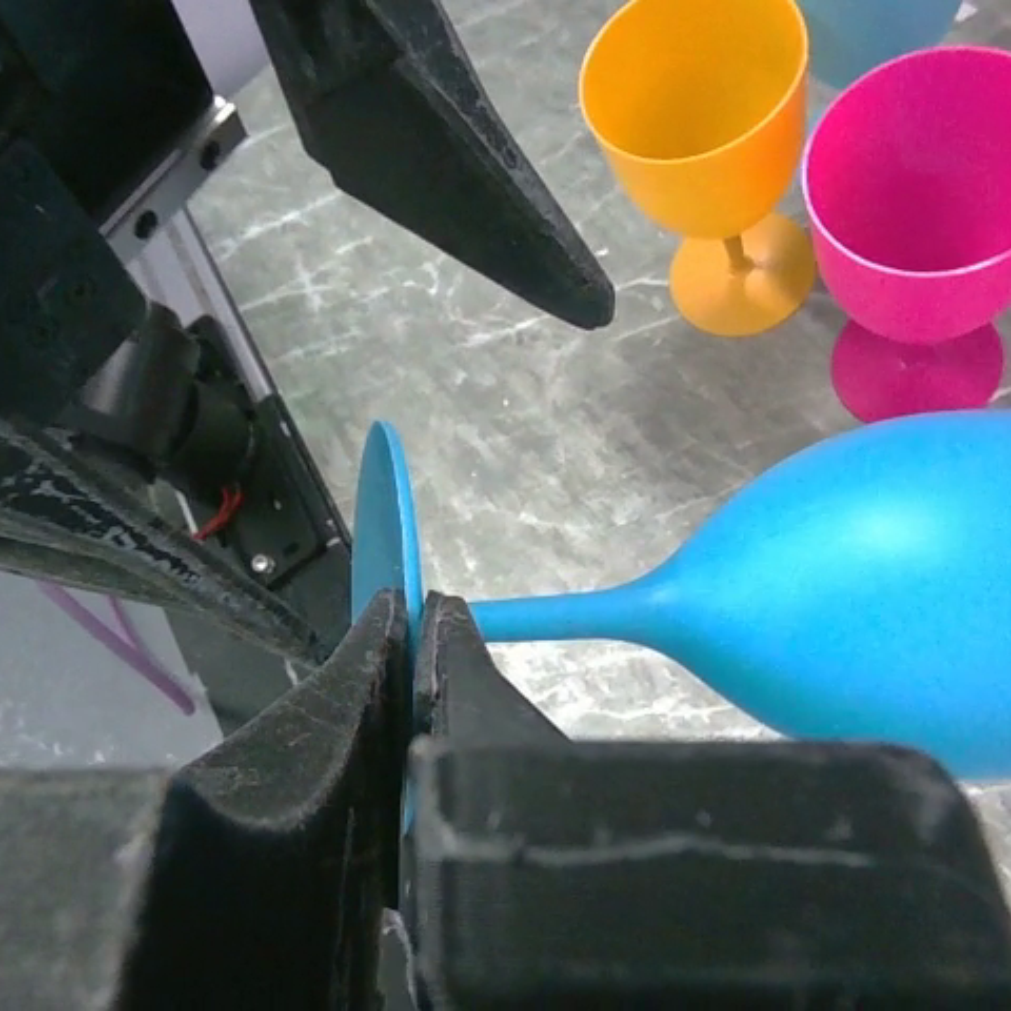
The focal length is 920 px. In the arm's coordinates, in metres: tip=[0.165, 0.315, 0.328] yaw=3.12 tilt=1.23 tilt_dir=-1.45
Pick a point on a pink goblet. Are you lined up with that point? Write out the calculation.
Pink goblet: at (946, 146)
Going straight down, the gripper lands at: (705, 748)
Gap right in the picture ≈ 0.122 m
Gap up in the picture ≈ 0.200 m
Picture right, in the arm's axes = (cos(yaw), sin(yaw)) = (cos(3.12), sin(3.12)) = (-1.000, 0.022)
Picture up, in the arm's axes = (-sin(yaw), cos(yaw)) = (-0.022, -1.000)
Move = gap right · picture right + gap up · picture up = 0.122 · (-1.000, 0.022) + 0.200 · (-0.022, -1.000) = (-0.126, -0.197) m
New position = tip + move = (0.165, 0.315) + (-0.126, -0.197) = (0.039, 0.118) m
Distance to move = √((-0.126)² + (-0.197)²) = 0.234 m
Lined up (within 0.02 m)? 0.234 ≥ 0.02, so no
